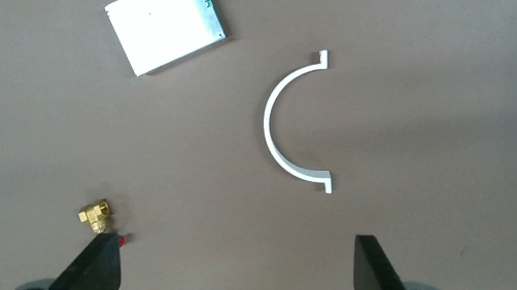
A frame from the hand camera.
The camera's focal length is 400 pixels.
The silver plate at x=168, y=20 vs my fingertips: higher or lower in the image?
higher
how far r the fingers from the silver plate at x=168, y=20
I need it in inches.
16.1 in
